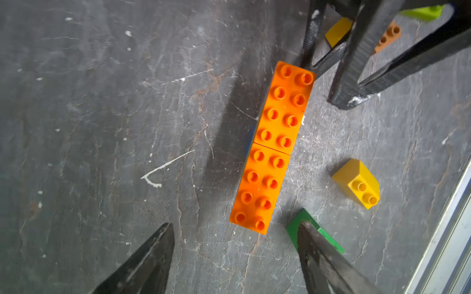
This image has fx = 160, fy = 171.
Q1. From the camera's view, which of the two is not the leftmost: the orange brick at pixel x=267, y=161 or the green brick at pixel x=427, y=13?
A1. The green brick.

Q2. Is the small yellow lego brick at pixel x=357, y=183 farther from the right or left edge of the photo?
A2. Left.

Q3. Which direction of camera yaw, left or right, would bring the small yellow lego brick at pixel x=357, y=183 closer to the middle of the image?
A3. Right.

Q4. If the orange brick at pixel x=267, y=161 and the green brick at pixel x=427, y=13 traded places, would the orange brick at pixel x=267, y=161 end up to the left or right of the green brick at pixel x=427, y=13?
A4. Right.

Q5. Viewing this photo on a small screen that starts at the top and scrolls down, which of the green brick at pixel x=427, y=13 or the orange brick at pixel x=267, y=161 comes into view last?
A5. The orange brick.

